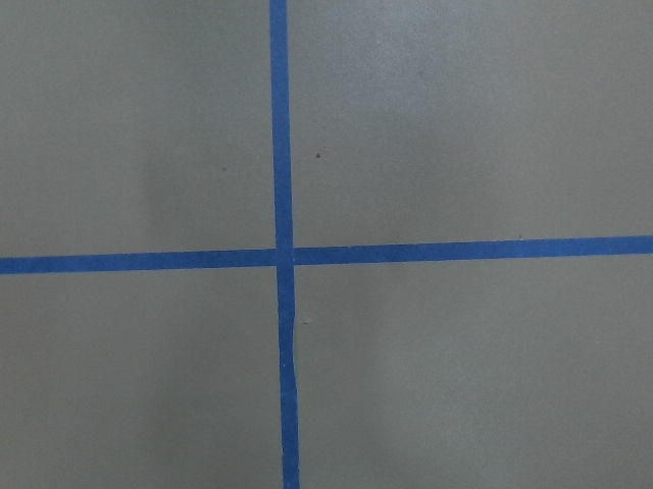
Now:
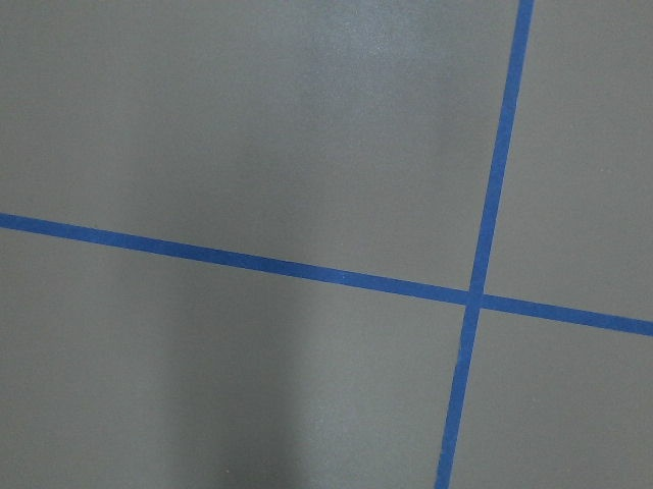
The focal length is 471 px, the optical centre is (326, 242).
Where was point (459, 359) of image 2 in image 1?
out of view
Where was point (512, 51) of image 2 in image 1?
out of view
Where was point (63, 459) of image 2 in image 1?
out of view
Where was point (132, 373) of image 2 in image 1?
[578, 406]
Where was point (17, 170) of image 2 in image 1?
[390, 190]
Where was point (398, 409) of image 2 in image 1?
out of view
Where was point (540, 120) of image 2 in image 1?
out of view
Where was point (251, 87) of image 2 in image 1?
out of view
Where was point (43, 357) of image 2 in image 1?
[465, 408]
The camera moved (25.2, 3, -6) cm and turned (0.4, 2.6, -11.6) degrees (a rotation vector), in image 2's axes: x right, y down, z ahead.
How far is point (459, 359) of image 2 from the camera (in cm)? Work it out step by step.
Same point in image 1: out of view, so can't triangulate
Estimated depth ~ 33.8 cm
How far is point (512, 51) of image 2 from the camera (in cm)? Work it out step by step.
Same point in image 1: out of view, so can't triangulate
Estimated depth ~ 33.3 cm
